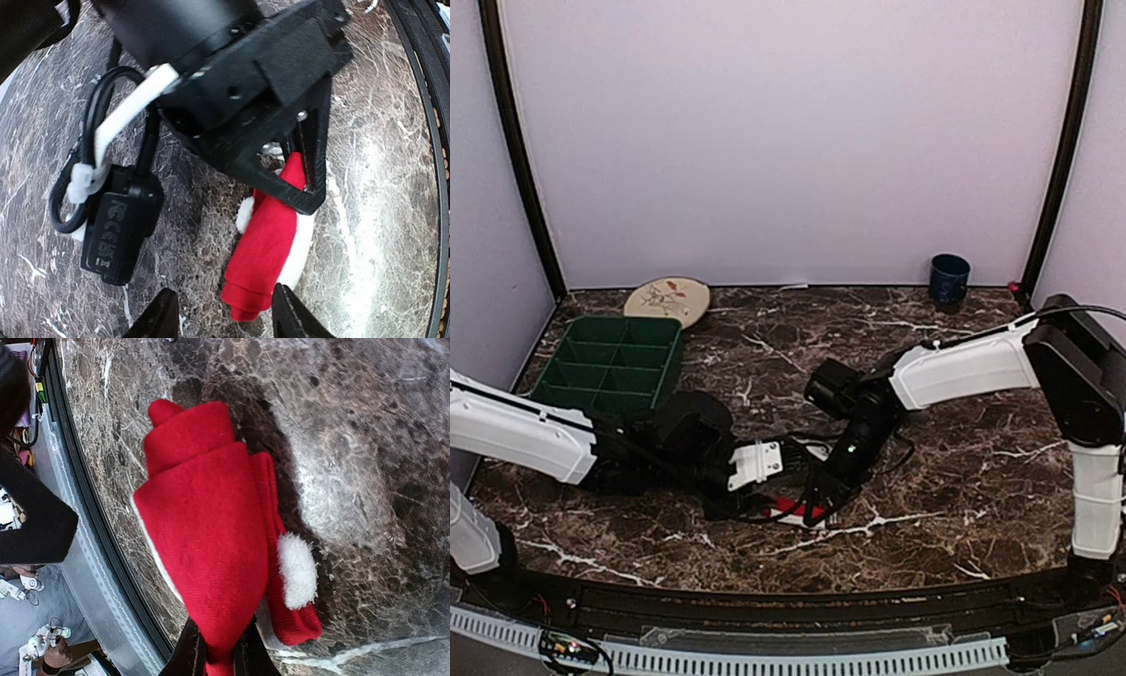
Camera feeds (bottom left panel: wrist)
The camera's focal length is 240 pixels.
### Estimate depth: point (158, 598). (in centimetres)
16.0 centimetres

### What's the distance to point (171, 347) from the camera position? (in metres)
0.086 metres

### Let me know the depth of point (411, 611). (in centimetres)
5.3 centimetres

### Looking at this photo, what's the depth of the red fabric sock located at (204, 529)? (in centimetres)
6.3 centimetres

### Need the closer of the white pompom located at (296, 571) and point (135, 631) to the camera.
the white pompom located at (296, 571)

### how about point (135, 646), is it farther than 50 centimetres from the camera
no

